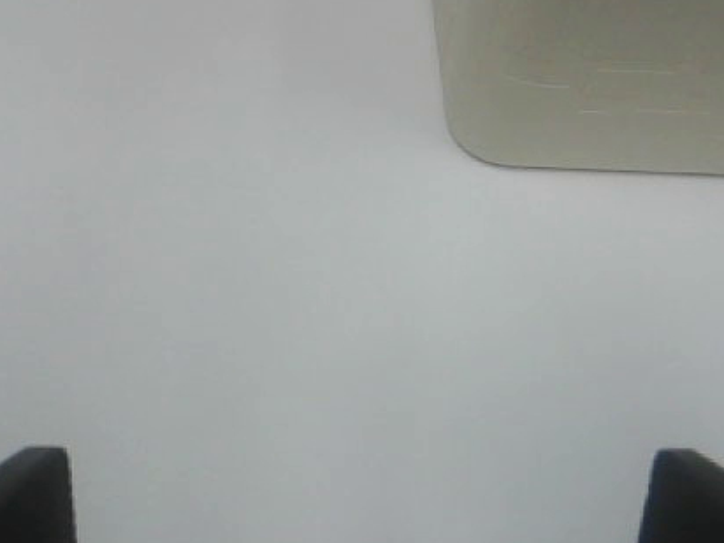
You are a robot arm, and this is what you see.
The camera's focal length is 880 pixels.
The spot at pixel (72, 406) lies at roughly 37 centimeters from the camera.
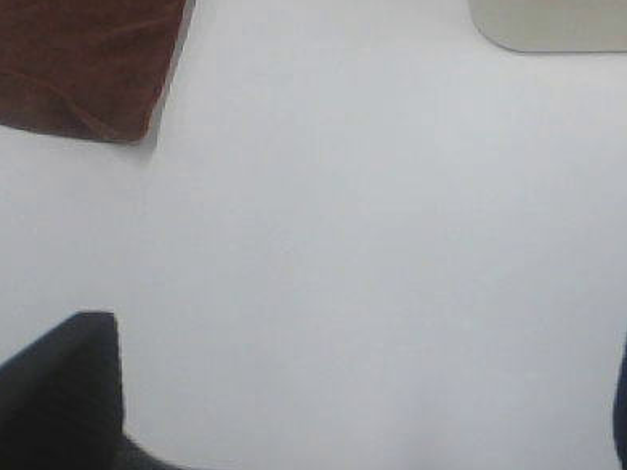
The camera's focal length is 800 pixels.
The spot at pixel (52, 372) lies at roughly 10 centimeters from the camera.
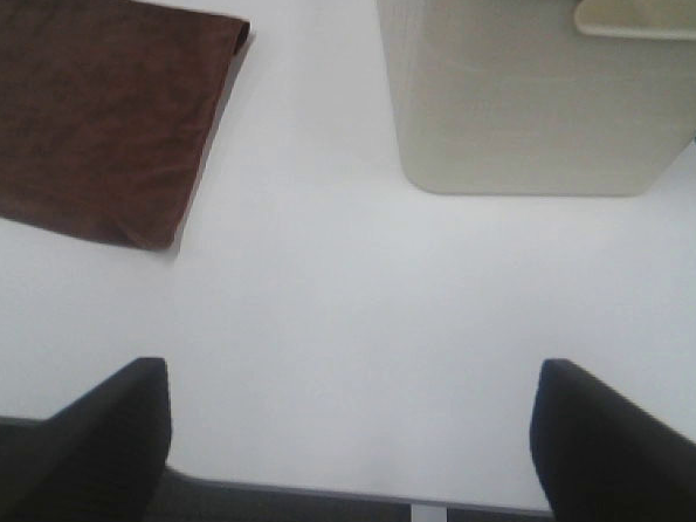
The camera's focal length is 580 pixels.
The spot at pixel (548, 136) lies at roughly 41 centimeters from the camera.
